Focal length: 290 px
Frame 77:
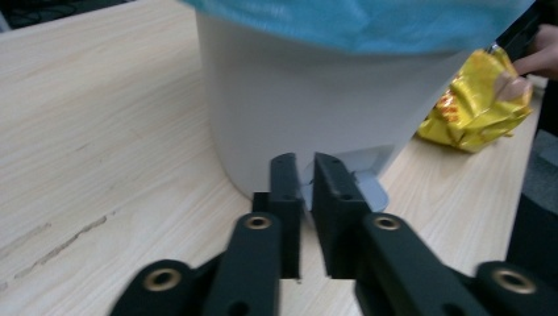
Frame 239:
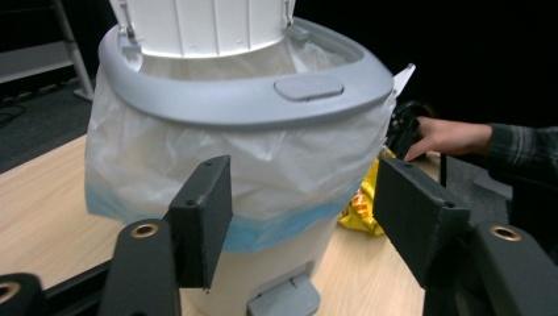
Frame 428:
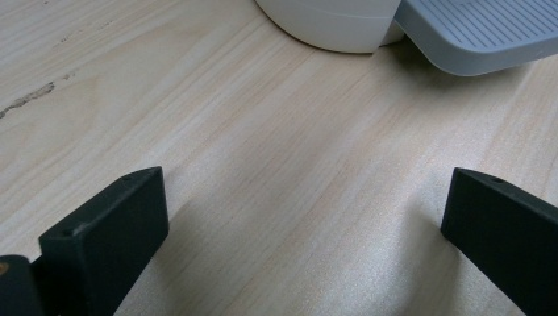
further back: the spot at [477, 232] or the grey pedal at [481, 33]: grey pedal at [481, 33]
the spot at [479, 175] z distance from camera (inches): 3.0
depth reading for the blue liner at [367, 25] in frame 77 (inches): 4.1
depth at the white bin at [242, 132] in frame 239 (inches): 5.3
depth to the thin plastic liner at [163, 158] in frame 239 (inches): 5.6
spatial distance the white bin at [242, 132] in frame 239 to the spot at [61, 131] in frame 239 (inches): 81.0
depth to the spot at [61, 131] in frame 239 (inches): 67.6
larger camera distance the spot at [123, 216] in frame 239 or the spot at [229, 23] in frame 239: spot at [229, 23] in frame 239
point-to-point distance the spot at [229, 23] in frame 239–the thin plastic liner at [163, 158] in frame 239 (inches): 6.8
